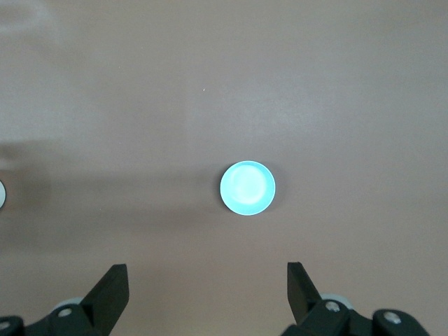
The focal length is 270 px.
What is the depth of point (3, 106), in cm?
59.7
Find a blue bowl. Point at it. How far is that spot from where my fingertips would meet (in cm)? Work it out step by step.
Where the fingertips would meet: pixel (207, 267), depth ≈ 16.4 cm
Blue bowl: pixel (248, 183), depth ≈ 60.8 cm
Forward = object depth − fingertip depth = 60.8 − 16.4 = 44.4 cm
Right of the fingertips ≈ 6.1 cm
Down from the fingertips ≈ -2.7 cm
Distance = √(forward² + right² + down²) = √(44.4² + 6.1² + (-2.7)²) = 44.9 cm
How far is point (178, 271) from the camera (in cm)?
63.4
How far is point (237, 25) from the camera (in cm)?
57.8
